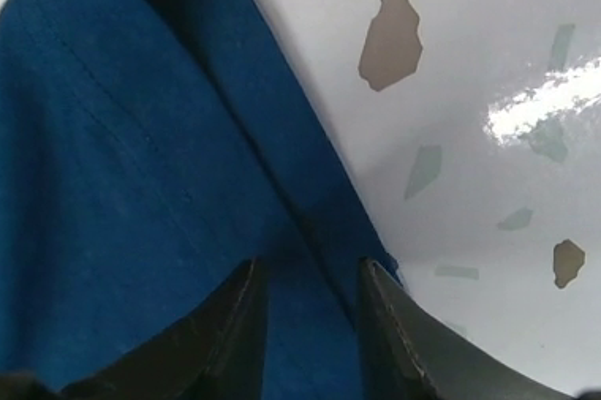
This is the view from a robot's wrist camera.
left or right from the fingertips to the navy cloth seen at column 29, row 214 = Left.
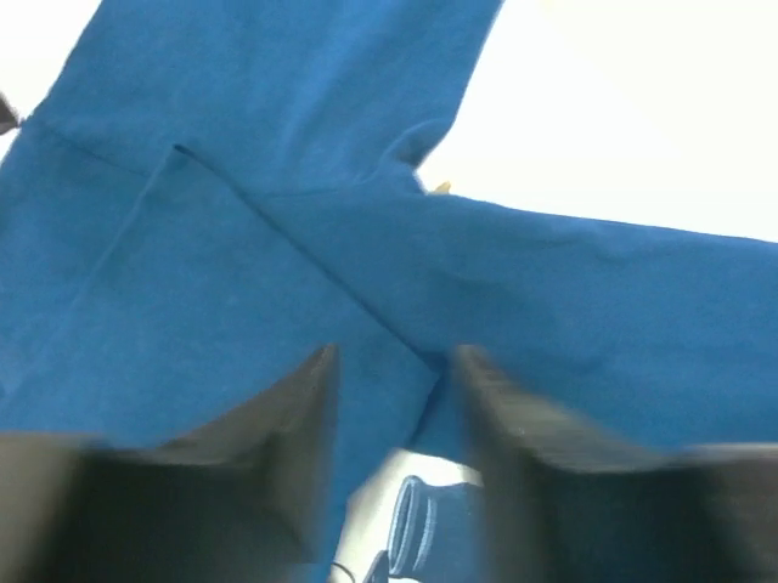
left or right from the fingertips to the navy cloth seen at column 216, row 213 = Left.
